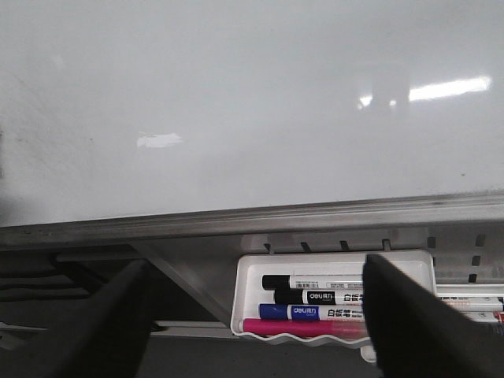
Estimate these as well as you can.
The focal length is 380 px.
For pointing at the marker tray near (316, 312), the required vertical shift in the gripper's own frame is down.
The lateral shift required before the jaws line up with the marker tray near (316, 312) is 6 cm right.
